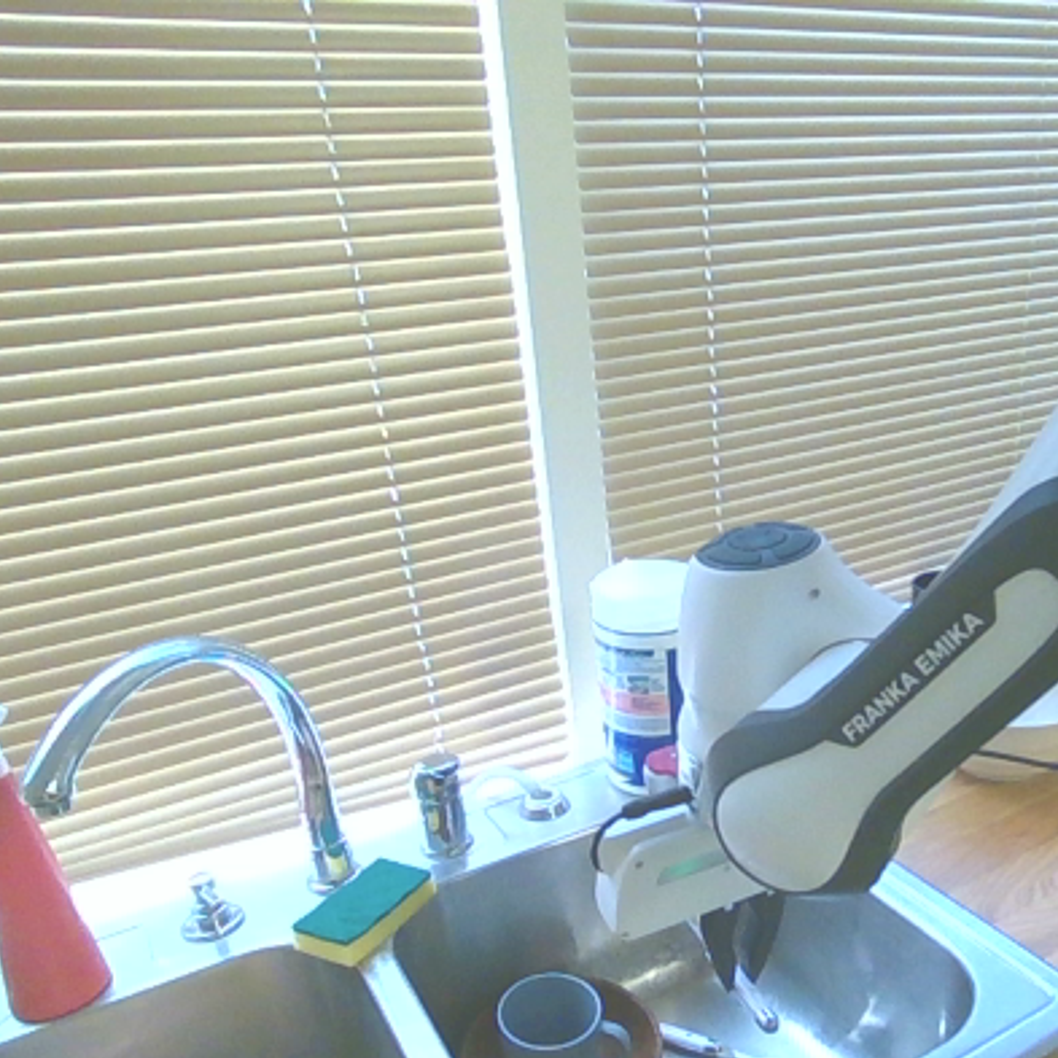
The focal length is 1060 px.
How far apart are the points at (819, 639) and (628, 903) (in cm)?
20.9
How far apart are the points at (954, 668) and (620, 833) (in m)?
0.276
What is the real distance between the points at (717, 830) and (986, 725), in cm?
24.6
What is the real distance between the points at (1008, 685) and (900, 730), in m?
0.050
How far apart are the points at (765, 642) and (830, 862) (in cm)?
13.2
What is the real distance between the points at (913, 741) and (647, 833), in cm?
23.8
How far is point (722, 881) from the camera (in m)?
0.678
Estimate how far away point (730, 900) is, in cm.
69.2
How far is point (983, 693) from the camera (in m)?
0.426
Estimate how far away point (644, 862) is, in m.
0.638
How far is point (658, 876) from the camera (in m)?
0.653
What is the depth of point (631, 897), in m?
0.647
